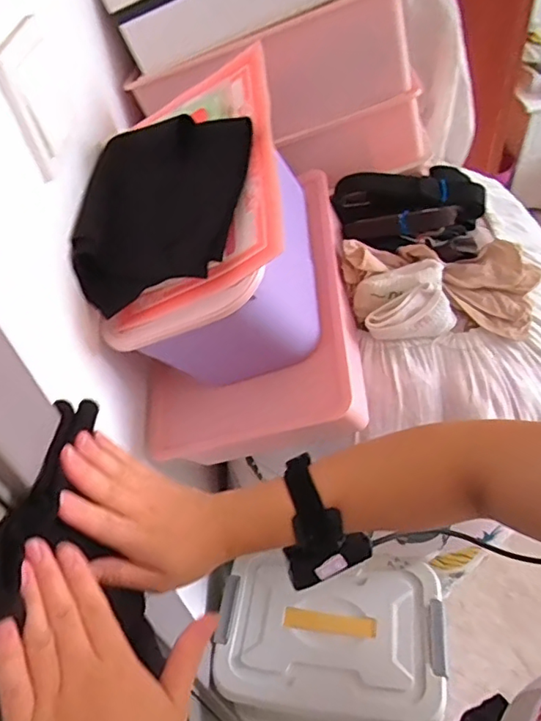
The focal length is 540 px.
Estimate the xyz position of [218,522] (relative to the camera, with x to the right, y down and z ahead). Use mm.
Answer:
(-38, 119, 400)

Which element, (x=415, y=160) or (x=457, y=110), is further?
(x=457, y=110)

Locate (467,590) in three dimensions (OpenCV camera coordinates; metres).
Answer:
(0.470, 0.549, 1.300)

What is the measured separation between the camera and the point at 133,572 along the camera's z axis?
1.237 ft

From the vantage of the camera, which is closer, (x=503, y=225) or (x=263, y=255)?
(x=263, y=255)

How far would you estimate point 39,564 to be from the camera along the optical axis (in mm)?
309

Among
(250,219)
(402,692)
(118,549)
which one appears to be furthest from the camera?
(402,692)

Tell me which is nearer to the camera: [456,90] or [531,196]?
[456,90]

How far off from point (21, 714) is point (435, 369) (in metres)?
0.446

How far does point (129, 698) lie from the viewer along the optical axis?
11.34 inches

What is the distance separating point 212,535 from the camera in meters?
0.397

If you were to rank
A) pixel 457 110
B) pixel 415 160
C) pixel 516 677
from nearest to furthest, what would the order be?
1. pixel 415 160
2. pixel 457 110
3. pixel 516 677

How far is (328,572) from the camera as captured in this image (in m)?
0.436

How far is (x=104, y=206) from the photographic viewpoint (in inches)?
17.28

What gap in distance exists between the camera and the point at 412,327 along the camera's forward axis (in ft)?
1.823

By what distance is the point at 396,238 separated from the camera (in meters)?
0.601

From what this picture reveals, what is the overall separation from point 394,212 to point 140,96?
310 mm

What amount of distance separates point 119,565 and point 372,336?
13.22 inches

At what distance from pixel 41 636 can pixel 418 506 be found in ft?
0.812

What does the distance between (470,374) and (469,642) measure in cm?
99.4

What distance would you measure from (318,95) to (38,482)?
48.9 cm

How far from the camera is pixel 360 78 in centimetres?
57.9

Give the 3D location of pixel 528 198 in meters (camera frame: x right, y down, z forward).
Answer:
(1.036, -0.650, 2.190)
